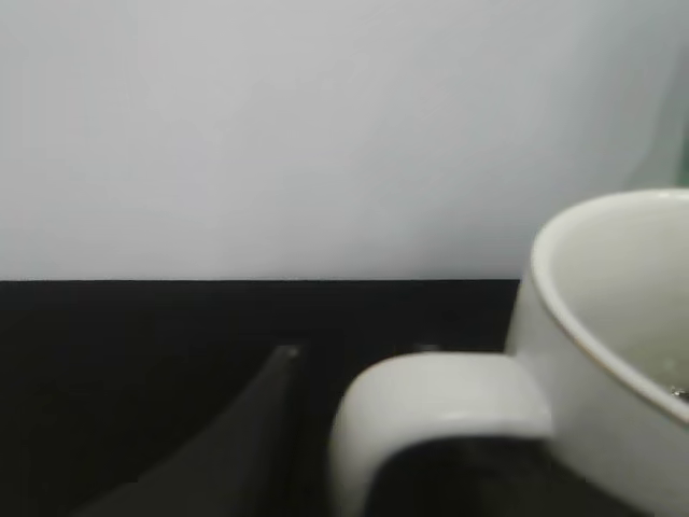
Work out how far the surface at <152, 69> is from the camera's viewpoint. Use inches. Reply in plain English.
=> From where the picture was taken, the surface at <152, 69> is about 7.6 inches away.
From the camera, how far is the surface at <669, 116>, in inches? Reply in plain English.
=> Measured from the camera, the surface at <669, 116> is 7.8 inches away.
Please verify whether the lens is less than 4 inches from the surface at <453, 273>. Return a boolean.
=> false
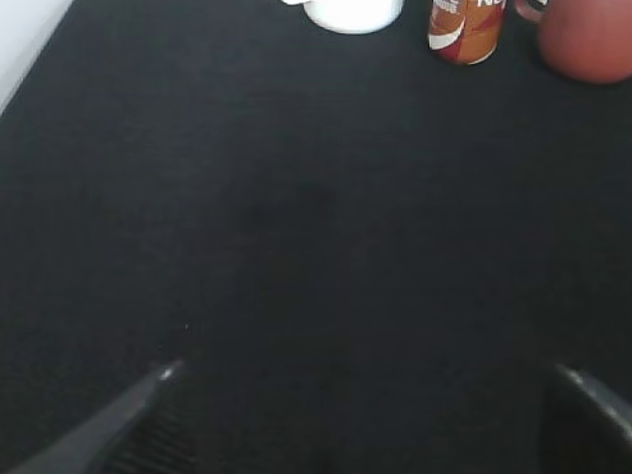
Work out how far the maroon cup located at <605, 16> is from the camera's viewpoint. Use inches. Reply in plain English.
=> From where the picture was taken, the maroon cup located at <605, 16> is about 17.5 inches away.
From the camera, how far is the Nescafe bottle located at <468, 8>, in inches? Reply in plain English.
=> Measured from the camera, the Nescafe bottle located at <468, 8> is 18.4 inches away.
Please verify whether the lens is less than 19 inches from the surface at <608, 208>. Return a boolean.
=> true
